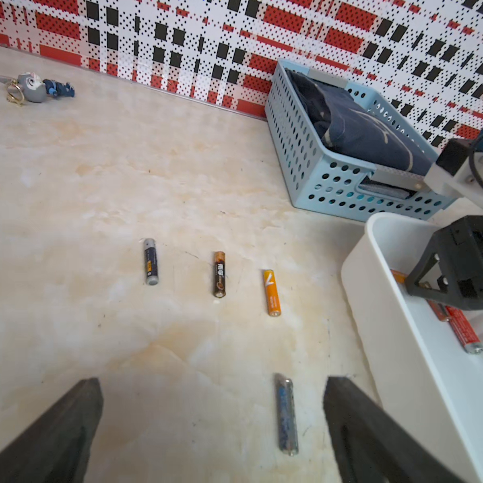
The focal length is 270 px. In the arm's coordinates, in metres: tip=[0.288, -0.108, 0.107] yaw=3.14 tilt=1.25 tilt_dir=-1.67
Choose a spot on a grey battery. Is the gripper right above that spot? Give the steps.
Grey battery: pixel (285, 413)
Going straight down, the gripper lands at: (168, 447)
Gap right in the image ~ 0.079 m
Gap up in the image ~ 0.019 m
Image right, in the arm's axes = (cos(yaw), sin(yaw)) = (cos(3.14), sin(3.14)) = (-1.000, 0.002)
Image up, in the arm's axes = (-sin(yaw), cos(yaw)) = (-0.002, -1.000)
Move = gap right * image right + gap up * image up = 0.079 * (-1.000, 0.002) + 0.019 * (-0.002, -1.000) = (-0.079, -0.019) m
New position = tip + move = (0.288, -0.108) + (-0.079, -0.019) = (0.209, -0.127) m
Length of the move = sqrt((-0.079)**2 + (-0.019)**2) = 0.081 m
Lined up (within 0.02 m)? 0.081 >= 0.02, so no
